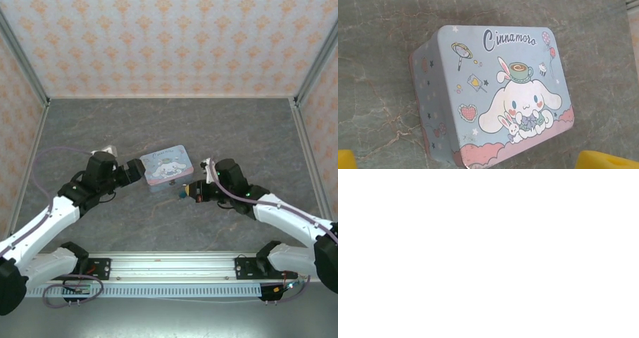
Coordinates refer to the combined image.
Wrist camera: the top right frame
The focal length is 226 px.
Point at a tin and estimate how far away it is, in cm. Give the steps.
Location: (500, 88)
Opposite edges: (479, 25), (505, 159)
Size in pixels = √((505 - 479)² + (159 - 25)²) = 136 px
Real size ≈ 12.8 cm
Depth = focal length · real size / size in pixels = 226 · 12.8 / 136 = 21.3 cm
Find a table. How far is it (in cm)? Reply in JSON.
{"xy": [351, 25], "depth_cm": 22.5}
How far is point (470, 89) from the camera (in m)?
0.198
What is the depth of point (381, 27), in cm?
24.2
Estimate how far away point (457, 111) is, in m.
0.186
